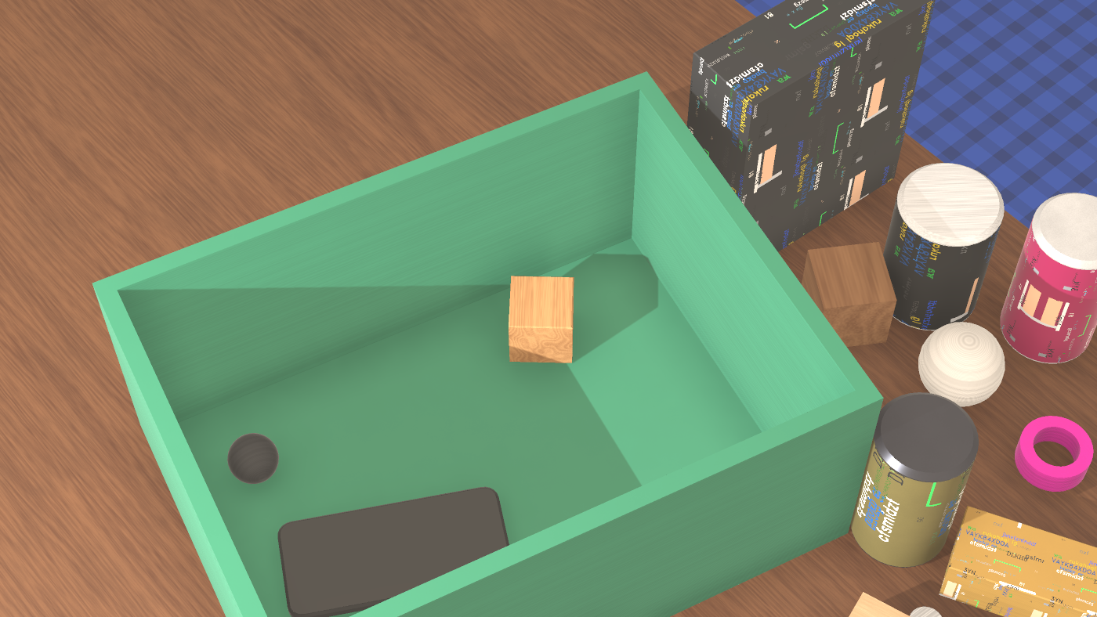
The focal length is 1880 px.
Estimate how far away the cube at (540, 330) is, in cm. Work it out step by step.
Actual size ≈ 6.2 cm
Edges: (540, 362), (542, 277)
Apparent size = √((542 - 540)² + (362 - 277)²) = 85 px
Depth = focal length · actual size / apparent size = 1880 · 6.2 / 85 = 137.1 cm
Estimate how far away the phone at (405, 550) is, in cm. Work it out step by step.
Actual size ≈ 15.1 cm
Edges: (283, 573), (506, 533)
Apparent size = √((506 - 283)² + (573 - 533)²) = 227 px
Depth = focal length · actual size / apparent size = 1880 · 15.1 / 227 = 125.1 cm
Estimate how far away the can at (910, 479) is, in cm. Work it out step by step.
Actual size ≈ 6.2 cm
Edges: (865, 467), (962, 493)
Apparent size = √((962 - 865)² + (493 - 467)²) = 100 px
Depth = focal length · actual size / apparent size = 1880 · 6.2 / 100 = 116.6 cm
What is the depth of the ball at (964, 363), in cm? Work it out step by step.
Actual size ≈ 5.8 cm
Edges: (923, 345), (1001, 380)
Apparent size = √((1001 - 923)² + (380 - 345)²) = 85 px
Depth = focal length · actual size / apparent size = 1880 · 5.8 / 85 = 128.3 cm
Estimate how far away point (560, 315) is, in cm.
132.2
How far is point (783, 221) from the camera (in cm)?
138.4
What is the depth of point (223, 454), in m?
1.31
